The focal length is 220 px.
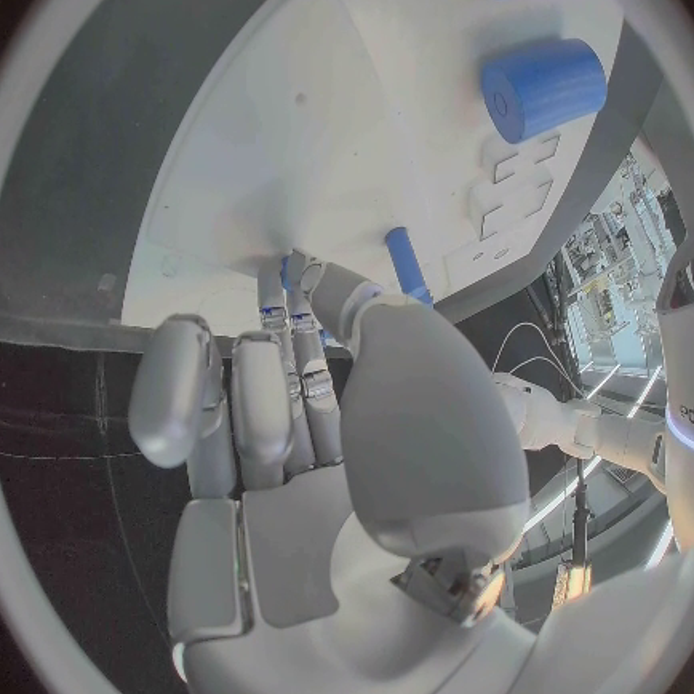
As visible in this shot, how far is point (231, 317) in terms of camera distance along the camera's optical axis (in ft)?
0.649

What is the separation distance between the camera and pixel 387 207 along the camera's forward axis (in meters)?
0.129

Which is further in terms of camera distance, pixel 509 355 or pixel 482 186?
pixel 509 355

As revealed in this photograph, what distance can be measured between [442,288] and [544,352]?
648 mm

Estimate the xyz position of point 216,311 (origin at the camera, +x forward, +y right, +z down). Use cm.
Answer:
(17.9, -12.1, -2.6)

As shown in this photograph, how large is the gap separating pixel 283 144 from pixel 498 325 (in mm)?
816

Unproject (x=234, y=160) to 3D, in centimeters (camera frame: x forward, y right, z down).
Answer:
(7.1, -4.9, -6.3)

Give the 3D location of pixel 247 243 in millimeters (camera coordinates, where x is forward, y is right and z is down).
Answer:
(113, -58, -47)

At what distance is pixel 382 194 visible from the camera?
0.390 ft

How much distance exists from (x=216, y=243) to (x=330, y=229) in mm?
69

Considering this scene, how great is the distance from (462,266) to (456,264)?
1.8 centimetres

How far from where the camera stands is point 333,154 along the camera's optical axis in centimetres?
8.7

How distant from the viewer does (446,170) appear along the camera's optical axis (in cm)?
11.0

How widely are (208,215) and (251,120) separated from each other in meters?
0.045

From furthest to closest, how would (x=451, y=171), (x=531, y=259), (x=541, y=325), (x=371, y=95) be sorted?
(x=541, y=325), (x=531, y=259), (x=451, y=171), (x=371, y=95)

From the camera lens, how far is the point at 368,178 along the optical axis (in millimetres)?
105

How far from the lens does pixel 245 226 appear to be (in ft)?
0.335

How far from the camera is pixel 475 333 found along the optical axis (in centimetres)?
69.2

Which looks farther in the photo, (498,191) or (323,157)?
(498,191)

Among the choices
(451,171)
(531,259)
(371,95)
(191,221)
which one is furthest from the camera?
(531,259)

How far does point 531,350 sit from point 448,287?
603mm

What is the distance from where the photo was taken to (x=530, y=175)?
100mm
